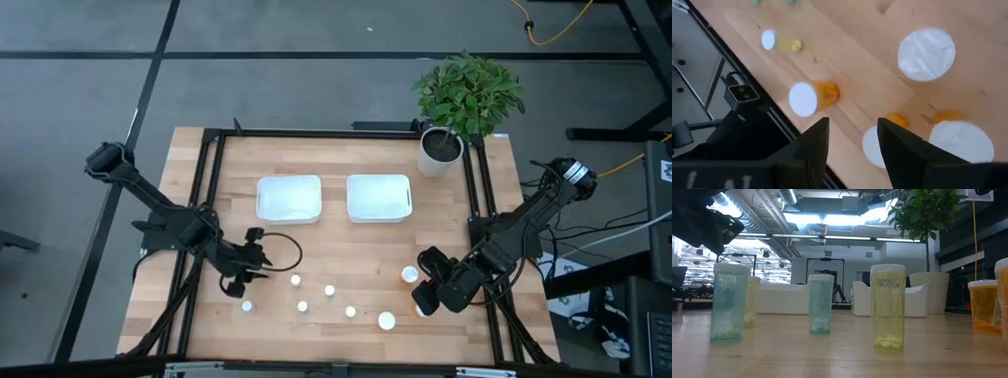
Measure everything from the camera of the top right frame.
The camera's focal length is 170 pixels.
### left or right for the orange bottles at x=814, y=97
left

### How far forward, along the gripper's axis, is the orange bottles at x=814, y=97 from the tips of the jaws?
0.093 meters

